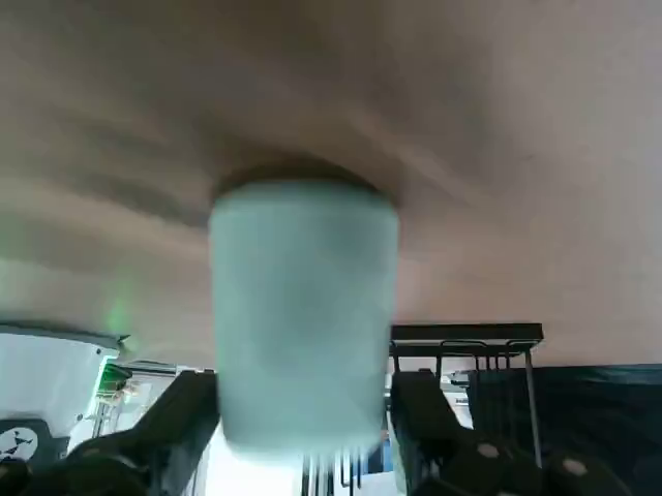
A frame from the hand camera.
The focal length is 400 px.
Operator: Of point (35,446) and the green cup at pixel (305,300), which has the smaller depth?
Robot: the green cup at pixel (305,300)
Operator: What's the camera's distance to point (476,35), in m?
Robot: 0.08 m
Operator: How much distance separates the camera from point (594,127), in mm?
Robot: 110 mm
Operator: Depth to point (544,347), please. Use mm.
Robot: 477 mm
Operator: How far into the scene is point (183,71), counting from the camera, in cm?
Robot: 10 cm
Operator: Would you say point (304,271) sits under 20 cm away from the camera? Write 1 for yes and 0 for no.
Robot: 1
